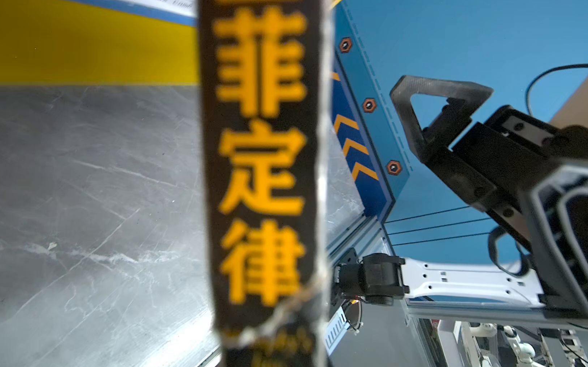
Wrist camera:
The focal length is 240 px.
From the camera's point of view, is the point at (13,233) or the point at (483,228) farther away? Use a full sentence. Answer: Of the point at (483,228) and the point at (13,233), the camera is farther from the point at (483,228).
How far does the point at (71,146) lie from the point of view of this shot? [cm] Tell me briefly. Answer: The point at (71,146) is at a depth of 26.8 cm.
Depth reading at the point at (1,127)? [cm] Use a full sentence. Answer: Judging by eye, the point at (1,127) is 22.7 cm from the camera.
Please estimate how far the point at (71,146) lies from the point at (431,62). [cm] Use a full sentence. Answer: The vector from the point at (71,146) to the point at (431,62) has a length of 78.7 cm.
depth from camera for the point at (431,62)
[cm] Use a full sentence. Answer: The picture puts the point at (431,62) at a depth of 66.3 cm.
Could you tell me how far apart the point at (92,124) and the point at (362,49) really are? [cm] Use a full sentence. Answer: Measured point to point, the point at (92,124) and the point at (362,49) are 72.7 cm apart.
